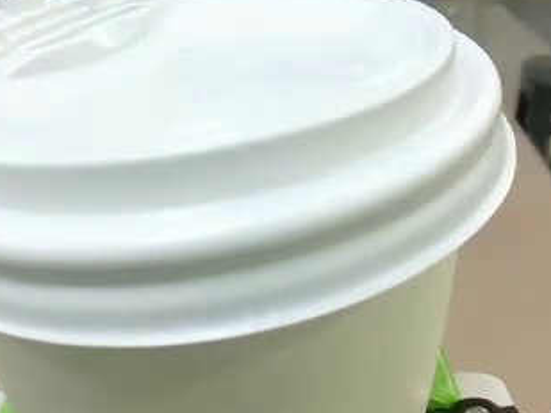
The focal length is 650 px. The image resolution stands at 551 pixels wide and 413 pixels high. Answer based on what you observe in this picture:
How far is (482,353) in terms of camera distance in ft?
1.65

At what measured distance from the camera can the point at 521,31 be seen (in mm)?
3448

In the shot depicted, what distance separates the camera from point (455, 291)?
0.57 m

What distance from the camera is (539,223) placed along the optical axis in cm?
62.5

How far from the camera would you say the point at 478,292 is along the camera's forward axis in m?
0.56
